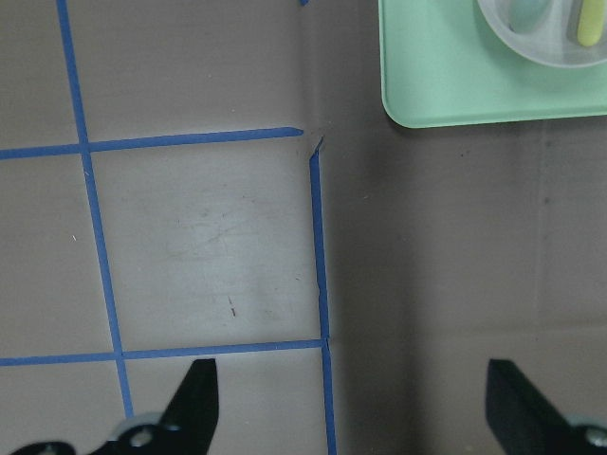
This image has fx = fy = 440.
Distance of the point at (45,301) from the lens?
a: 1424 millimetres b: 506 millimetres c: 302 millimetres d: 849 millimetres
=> b
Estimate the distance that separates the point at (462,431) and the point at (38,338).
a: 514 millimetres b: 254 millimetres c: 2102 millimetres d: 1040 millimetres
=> a
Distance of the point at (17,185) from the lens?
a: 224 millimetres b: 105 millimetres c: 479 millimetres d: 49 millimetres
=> c
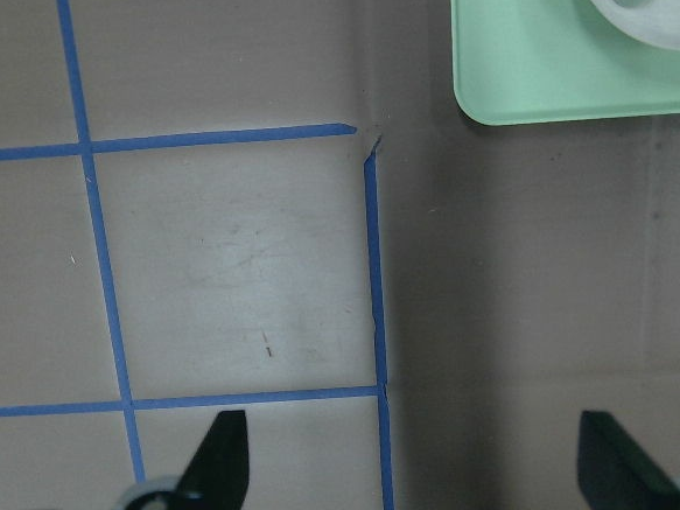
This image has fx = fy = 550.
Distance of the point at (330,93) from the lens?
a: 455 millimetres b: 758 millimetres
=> a
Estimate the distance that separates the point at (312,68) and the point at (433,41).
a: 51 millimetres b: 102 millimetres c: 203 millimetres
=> b
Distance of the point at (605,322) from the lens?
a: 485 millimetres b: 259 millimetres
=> a
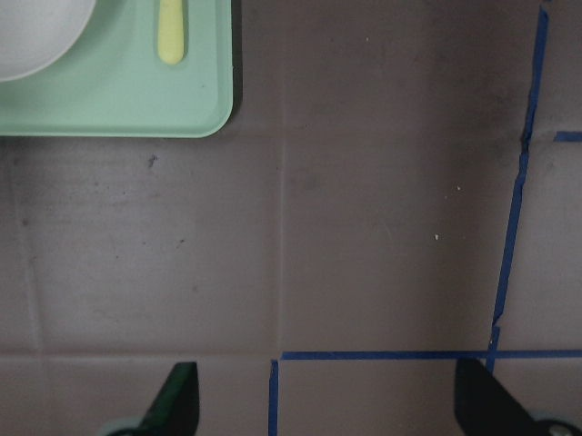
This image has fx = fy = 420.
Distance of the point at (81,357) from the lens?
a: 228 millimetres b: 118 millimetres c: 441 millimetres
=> c
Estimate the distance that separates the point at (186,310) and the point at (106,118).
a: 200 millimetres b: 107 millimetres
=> a
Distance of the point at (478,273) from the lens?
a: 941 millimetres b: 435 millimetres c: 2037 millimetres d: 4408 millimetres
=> b
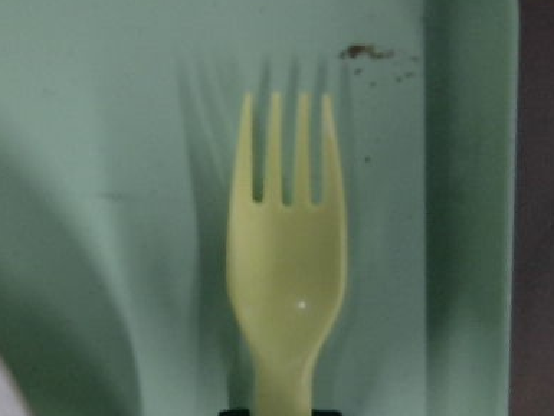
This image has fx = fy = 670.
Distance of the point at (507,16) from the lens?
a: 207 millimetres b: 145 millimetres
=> b
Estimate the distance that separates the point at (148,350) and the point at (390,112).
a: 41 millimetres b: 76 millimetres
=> b
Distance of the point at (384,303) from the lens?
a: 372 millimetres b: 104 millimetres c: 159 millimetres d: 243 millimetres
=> c
